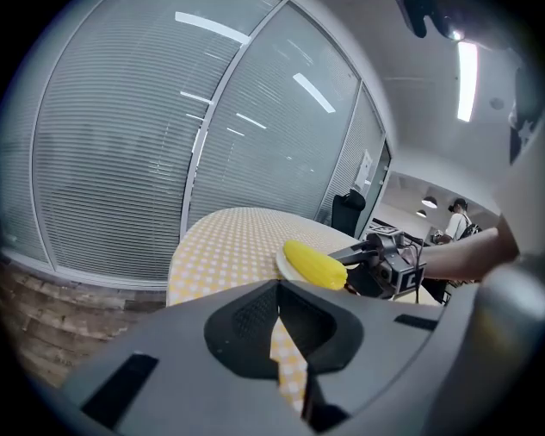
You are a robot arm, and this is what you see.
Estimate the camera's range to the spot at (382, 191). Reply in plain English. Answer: That's 2117 millimetres.
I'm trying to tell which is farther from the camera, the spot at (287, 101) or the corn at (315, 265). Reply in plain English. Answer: The spot at (287, 101), it's more distant.
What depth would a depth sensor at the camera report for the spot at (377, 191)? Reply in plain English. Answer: The depth is 2117 millimetres.
